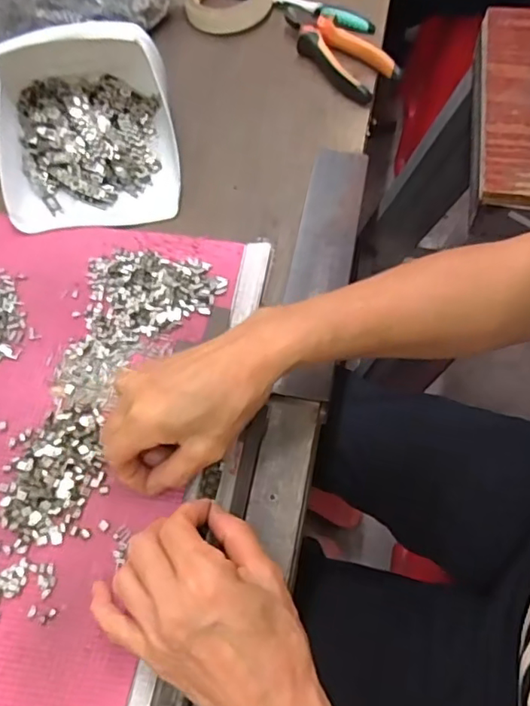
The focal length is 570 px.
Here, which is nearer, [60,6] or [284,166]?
[284,166]

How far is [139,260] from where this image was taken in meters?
0.466

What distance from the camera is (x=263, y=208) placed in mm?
507

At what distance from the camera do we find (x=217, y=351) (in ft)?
1.125

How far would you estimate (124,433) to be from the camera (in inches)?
13.55

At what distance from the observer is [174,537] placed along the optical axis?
12.48 inches

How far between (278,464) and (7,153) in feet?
1.191

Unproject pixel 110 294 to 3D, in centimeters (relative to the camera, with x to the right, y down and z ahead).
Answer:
(-12.3, -4.8, 45.6)

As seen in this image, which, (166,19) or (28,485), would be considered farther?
(166,19)

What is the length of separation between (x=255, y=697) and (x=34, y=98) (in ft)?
1.741

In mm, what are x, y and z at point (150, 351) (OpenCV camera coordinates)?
(-87, -3, 436)

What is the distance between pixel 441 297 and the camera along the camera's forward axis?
0.362 metres

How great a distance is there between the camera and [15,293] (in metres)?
0.464

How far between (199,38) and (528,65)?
1.212ft

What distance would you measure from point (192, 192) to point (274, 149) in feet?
0.296

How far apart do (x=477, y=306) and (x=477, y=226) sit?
27.2 cm

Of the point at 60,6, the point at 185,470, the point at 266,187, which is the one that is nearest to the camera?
the point at 185,470

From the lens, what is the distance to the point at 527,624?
0.430 m

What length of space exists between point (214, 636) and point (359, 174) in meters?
0.393

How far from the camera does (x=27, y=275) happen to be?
0.473m

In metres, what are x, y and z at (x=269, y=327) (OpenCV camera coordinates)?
(0.003, -0.017, 0.348)

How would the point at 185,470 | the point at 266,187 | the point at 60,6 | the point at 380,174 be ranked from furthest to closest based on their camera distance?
1. the point at 380,174
2. the point at 60,6
3. the point at 266,187
4. the point at 185,470

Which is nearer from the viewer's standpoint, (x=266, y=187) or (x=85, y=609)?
(x=85, y=609)
